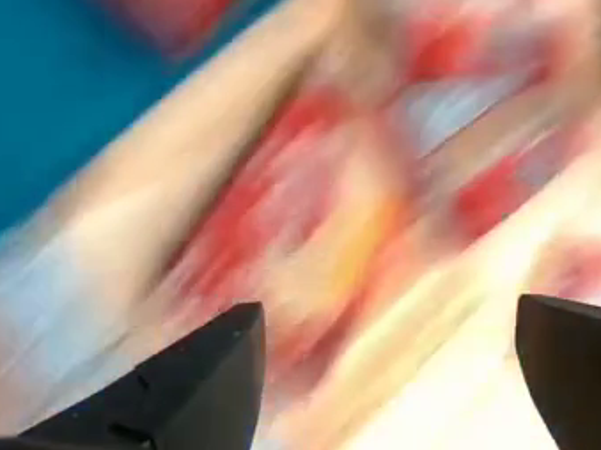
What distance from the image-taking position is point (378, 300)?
341 millimetres

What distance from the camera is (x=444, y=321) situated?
36.9 centimetres

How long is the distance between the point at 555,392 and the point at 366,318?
0.249 meters

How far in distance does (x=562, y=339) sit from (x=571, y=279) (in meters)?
0.392

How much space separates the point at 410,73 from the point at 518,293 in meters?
0.174

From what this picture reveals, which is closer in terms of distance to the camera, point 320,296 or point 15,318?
point 15,318

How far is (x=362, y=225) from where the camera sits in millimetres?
339

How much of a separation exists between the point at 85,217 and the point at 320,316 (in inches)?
5.19

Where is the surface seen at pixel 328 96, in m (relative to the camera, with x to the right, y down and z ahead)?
(0.017, -0.075, 0.337)

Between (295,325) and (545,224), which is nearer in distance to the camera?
(295,325)

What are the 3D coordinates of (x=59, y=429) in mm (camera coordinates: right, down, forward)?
(-27, 23, 66)

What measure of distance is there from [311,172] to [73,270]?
13.6cm

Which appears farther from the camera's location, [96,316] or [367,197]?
[367,197]

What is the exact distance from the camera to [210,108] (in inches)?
11.52

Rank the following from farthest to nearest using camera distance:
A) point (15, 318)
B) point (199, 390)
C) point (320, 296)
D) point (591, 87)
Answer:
point (591, 87), point (320, 296), point (15, 318), point (199, 390)

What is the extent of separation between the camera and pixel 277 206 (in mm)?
308

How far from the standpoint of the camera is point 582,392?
0.078 meters

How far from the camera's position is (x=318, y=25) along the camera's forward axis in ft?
1.110

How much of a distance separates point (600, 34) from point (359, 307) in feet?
1.120

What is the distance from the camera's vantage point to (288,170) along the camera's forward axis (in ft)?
1.034

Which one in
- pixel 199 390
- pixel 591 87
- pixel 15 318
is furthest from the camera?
pixel 591 87

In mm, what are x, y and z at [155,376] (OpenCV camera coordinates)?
(-19, 20, 78)

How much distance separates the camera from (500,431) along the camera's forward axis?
38.1cm
